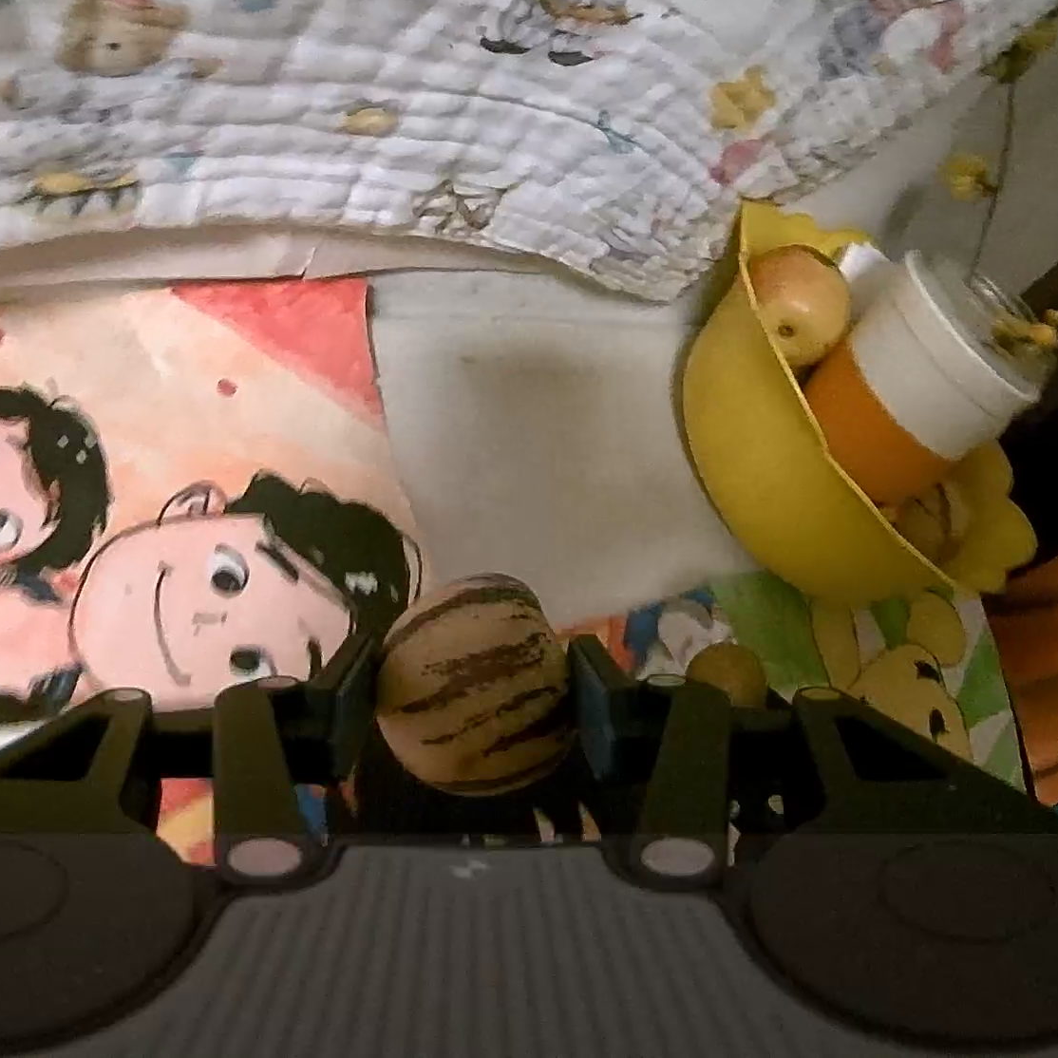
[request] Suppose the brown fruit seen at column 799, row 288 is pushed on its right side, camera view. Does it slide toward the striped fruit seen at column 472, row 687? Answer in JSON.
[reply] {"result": "yes"}
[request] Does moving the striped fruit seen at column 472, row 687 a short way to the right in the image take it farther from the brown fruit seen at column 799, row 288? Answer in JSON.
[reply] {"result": "no"}
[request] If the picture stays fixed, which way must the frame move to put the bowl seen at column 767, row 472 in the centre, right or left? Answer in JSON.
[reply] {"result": "right"}
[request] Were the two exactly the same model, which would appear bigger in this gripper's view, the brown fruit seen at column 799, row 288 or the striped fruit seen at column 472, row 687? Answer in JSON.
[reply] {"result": "the striped fruit"}
